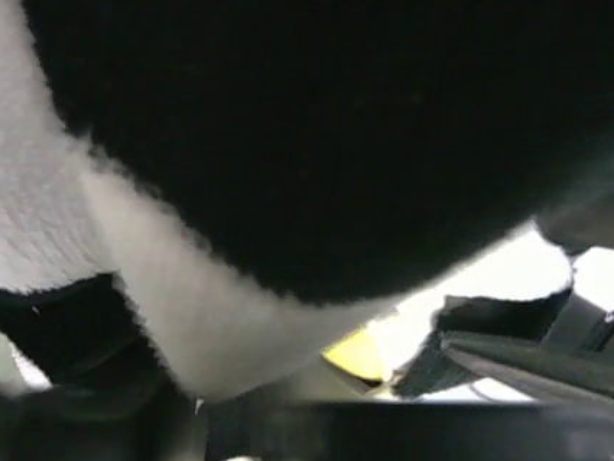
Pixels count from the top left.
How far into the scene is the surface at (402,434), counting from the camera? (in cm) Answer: About 3 centimeters
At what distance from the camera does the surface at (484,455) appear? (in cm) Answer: About 3 centimeters
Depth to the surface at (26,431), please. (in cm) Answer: About 3 centimeters
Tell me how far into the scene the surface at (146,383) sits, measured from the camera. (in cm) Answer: About 8 centimeters
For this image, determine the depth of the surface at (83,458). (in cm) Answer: About 4 centimeters
